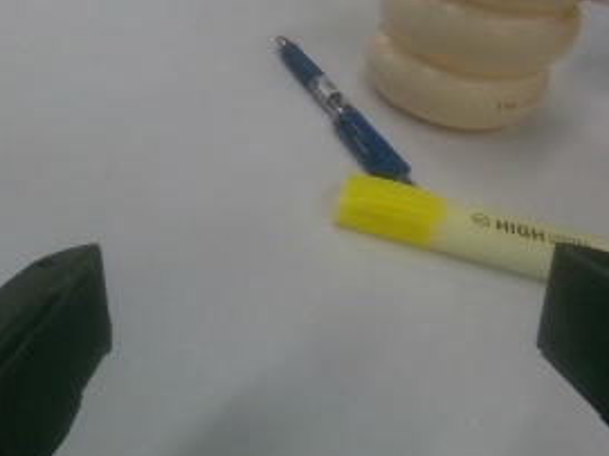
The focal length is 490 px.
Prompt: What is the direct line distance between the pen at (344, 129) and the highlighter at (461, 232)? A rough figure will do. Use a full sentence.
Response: Between the pen at (344, 129) and the highlighter at (461, 232), the distance is 8 centimetres.

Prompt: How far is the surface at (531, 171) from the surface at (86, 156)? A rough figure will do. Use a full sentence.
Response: In the real scene, the surface at (531, 171) and the surface at (86, 156) are separated by 22 centimetres, point to point.

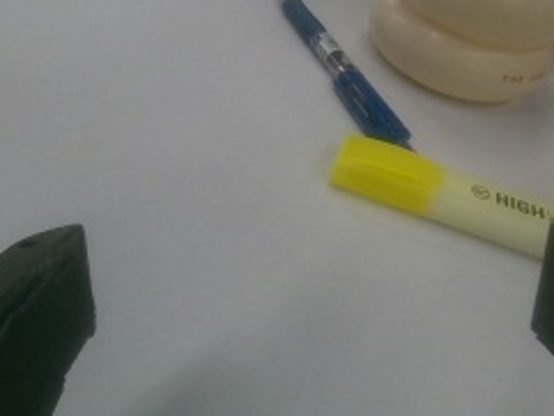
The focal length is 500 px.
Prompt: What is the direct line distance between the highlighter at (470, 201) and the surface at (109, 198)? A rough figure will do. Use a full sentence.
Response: Between the highlighter at (470, 201) and the surface at (109, 198), the distance is 13 centimetres.

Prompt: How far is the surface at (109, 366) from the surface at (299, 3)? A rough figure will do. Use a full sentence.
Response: In the real scene, the surface at (109, 366) and the surface at (299, 3) are separated by 23 centimetres, point to point.

